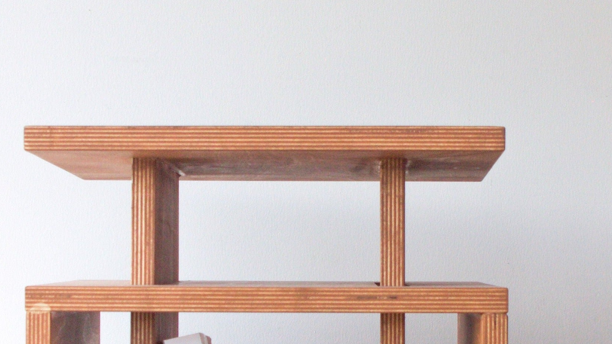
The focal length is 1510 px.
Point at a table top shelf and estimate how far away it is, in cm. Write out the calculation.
Pixel: (268, 152)
Edge pixels: (25, 148), (497, 152)
Size in the image = √((497 − 25)² + (152 − 148)²) = 472 px
Actual size ≈ 34.0 cm
Depth = focal length × actual size ÷ size in the image = 1510 × 34.0 ÷ 472 = 108.8 cm
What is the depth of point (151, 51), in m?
1.445
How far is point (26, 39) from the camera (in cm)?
143.0
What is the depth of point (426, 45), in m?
1.482
